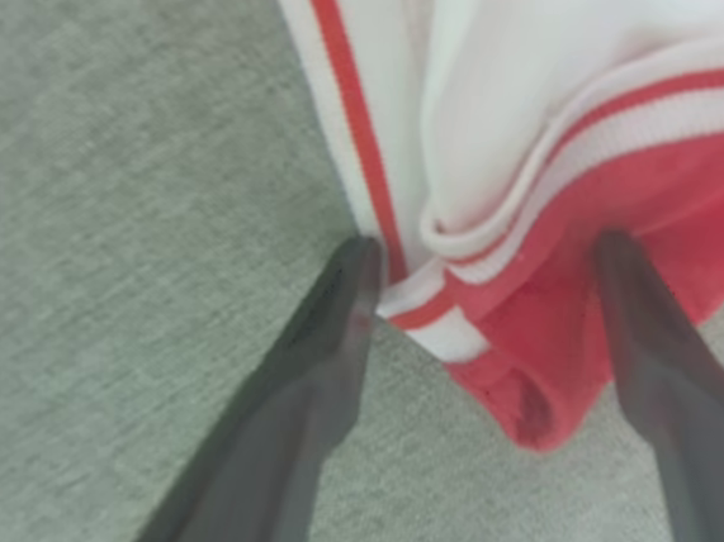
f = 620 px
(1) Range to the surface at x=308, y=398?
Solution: 8.0 centimetres
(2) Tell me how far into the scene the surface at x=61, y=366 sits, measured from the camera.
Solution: 11.1 centimetres
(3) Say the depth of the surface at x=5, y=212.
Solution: 9.9 centimetres
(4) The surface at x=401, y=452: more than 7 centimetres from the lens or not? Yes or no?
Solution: yes
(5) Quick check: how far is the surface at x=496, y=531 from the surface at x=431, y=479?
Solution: 2.1 centimetres
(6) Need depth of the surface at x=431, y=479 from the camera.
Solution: 12.0 centimetres
